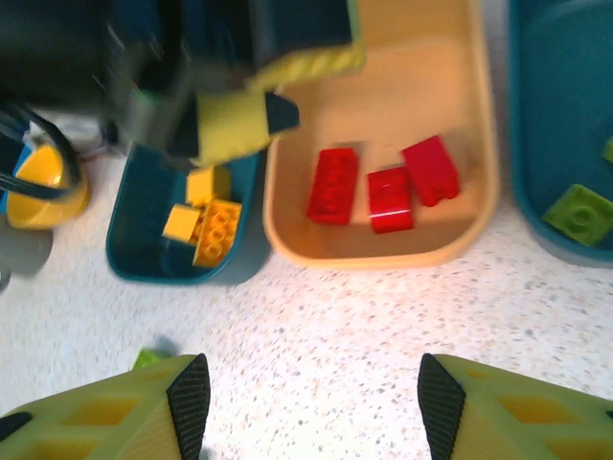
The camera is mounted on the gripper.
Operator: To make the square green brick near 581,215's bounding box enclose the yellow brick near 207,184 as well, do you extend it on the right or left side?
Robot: left
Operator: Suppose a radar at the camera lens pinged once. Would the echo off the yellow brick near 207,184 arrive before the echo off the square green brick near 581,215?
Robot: no
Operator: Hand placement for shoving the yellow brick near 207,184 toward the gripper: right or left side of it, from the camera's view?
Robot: left
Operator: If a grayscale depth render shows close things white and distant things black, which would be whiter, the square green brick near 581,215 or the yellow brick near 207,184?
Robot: the square green brick
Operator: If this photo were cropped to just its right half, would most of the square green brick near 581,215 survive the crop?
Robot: yes
